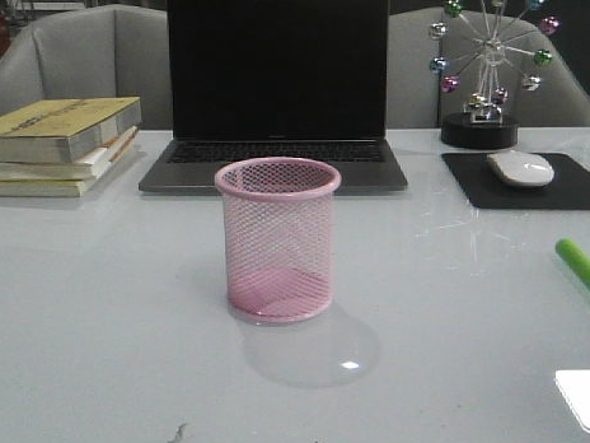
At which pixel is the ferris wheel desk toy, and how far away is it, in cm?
(478, 122), 87.7 cm
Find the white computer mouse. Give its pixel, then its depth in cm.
(513, 167), 70.6 cm
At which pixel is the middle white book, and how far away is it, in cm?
(84, 168), 69.7 cm
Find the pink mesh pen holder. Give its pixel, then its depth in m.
(279, 208), 0.413 m
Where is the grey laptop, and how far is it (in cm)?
(285, 69), 86.4 cm
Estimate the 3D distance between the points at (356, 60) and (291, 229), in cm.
51.1
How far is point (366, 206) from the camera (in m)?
0.685
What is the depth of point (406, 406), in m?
0.370
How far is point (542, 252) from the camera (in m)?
0.562
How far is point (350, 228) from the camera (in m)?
0.621
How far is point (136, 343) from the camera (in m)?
0.433
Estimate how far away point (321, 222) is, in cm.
43.4
